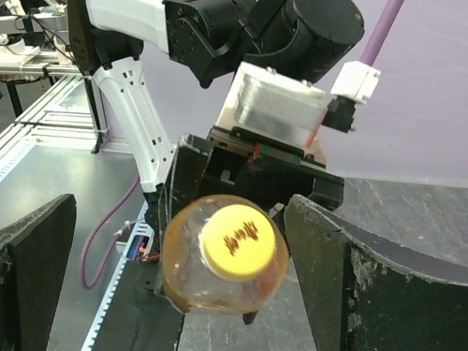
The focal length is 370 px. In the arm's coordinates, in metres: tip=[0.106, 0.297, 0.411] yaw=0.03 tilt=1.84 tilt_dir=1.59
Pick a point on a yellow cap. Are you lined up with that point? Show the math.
Yellow cap: at (237, 235)
Going straight down, the gripper lands at: (183, 282)
Offset right in the picture ≈ 0.023 m
Offset up in the picture ≈ -0.007 m (as if seen from straight overhead; perspective puts the point's pixel above the landing spot)
Picture right, in the arm's axes = (cos(yaw), sin(yaw)) = (cos(0.03), sin(0.03)) = (1.000, 0.030)
Picture up, in the arm's axes = (-sin(yaw), cos(yaw)) = (-0.030, 1.000)
Move = offset right × picture right + offset up × picture up = 0.023 × (1.000, 0.030) + (-0.007) × (-0.030, 1.000) = (0.023, -0.006) m
Target = tip + move = (0.106, 0.297) + (0.023, -0.006) = (0.129, 0.291) m
Distance to move = √(0.023² + (-0.006)²) = 0.024 m
Lined up (within 0.02 m)? 0.024 ≥ 0.02, so no
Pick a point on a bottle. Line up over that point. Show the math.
Bottle: at (225, 252)
Going straight down, the gripper lands at: (183, 282)
Offset right in the picture ≈ 0.018 m
Offset up in the picture ≈ -0.013 m (as if seen from straight overhead; perspective puts the point's pixel above the landing spot)
Picture right, in the arm's axes = (cos(yaw), sin(yaw)) = (cos(0.03), sin(0.03)) = (1.000, 0.030)
Picture up, in the arm's axes = (-sin(yaw), cos(yaw)) = (-0.030, 1.000)
Move = offset right × picture right + offset up × picture up = 0.018 × (1.000, 0.030) + (-0.013) × (-0.030, 1.000) = (0.018, -0.012) m
Target = tip + move = (0.106, 0.297) + (0.018, -0.012) = (0.124, 0.285) m
Distance to move = √(0.018² + (-0.012)²) = 0.022 m
Lined up before moving (within 0.02 m)? 0.022 ≥ 0.02, so no
